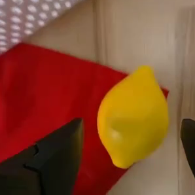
<question>How broad is the lemon at column 133, row 126? Measure in cm. Number only.</question>
<answer>4.7</answer>
<question>How far into the scene is the lemon at column 133, row 126, counting from the camera? Measure in cm. Number only.</question>
<answer>12.0</answer>
